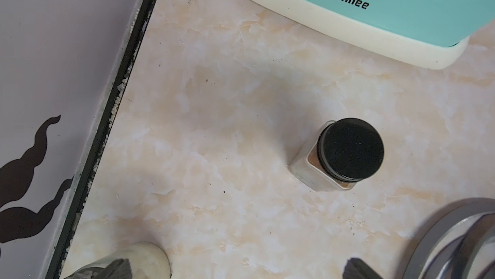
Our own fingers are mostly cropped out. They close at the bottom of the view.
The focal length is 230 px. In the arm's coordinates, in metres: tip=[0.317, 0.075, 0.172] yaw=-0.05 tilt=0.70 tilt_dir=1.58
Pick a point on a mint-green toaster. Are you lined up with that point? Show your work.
Mint-green toaster: pixel (405, 2)
Spot straight below the gripper: (241, 229)
Error right in the image ≈ 0.155 m
Error up in the image ≈ 0.196 m
Image right, in the arm's axes = (cos(yaw), sin(yaw)) = (cos(-0.05), sin(-0.05)) = (0.999, -0.050)
Image up, in the arm's axes = (-sin(yaw), cos(yaw)) = (0.050, 0.999)
Move = error right × image right + error up × image up = 0.155 × (0.999, -0.050) + 0.196 × (0.050, 0.999) = (0.165, 0.188) m
New position = tip + move = (0.317, 0.075) + (0.165, 0.188) = (0.482, 0.263) m
Length of the move = √(0.165² + 0.188²) = 0.250 m
Lined up (within 0.02 m)? 0.250 ≥ 0.02, so no
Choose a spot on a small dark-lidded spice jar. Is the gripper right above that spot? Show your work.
Small dark-lidded spice jar: pixel (339, 157)
Spot straight below the gripper: (241, 229)
Error right in the image ≈ 0.070 m
Error up in the image ≈ 0.056 m
Image right, in the arm's axes = (cos(yaw), sin(yaw)) = (cos(-0.05), sin(-0.05)) = (0.999, -0.050)
Image up, in the arm's axes = (-sin(yaw), cos(yaw)) = (0.050, 0.999)
Move = error right × image right + error up × image up = 0.070 × (0.999, -0.050) + 0.056 × (0.050, 0.999) = (0.073, 0.052) m
New position = tip + move = (0.317, 0.075) + (0.073, 0.052) = (0.390, 0.127) m
Length of the move = √(0.073² + 0.052²) = 0.090 m
Lined up (within 0.02 m)? 0.090 ≥ 0.02, so no
